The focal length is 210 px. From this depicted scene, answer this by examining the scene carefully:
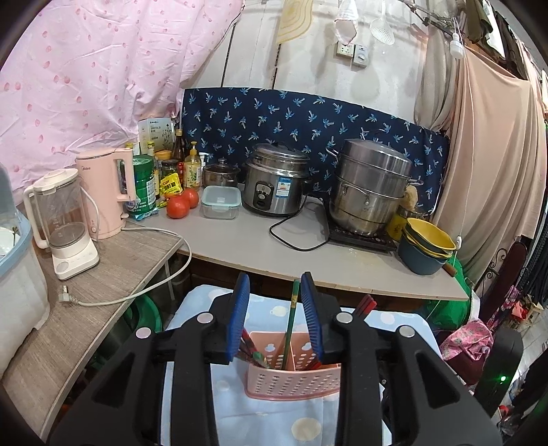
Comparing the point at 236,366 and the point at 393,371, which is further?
the point at 236,366

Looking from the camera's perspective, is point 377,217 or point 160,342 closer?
point 160,342

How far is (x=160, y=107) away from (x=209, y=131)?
30.5 centimetres

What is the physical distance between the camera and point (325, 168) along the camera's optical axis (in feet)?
3.323

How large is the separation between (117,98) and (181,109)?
47.7 cm

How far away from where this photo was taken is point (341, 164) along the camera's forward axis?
2.302 feet

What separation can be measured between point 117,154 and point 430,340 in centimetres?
99.2

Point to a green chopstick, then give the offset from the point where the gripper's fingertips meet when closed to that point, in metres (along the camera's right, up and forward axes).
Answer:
(290, 325), offset (0.022, -0.105, 0.131)

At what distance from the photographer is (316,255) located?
0.652 metres

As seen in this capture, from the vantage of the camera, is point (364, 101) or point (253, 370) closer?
point (253, 370)

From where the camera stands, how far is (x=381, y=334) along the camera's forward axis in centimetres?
6.6

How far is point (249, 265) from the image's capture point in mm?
560

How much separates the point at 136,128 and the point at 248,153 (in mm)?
582

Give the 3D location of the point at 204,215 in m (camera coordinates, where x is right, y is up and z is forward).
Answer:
(-0.263, 0.028, 0.757)

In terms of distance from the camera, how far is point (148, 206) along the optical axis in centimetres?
64.4

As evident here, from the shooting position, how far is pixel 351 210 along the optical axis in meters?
0.700

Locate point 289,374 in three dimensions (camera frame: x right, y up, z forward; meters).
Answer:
(0.019, -0.190, 0.215)

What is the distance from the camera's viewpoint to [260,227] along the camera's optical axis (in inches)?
29.57

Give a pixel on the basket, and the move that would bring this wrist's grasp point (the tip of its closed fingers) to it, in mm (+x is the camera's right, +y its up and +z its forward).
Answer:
[294, 381], offset (28, -184, 100)
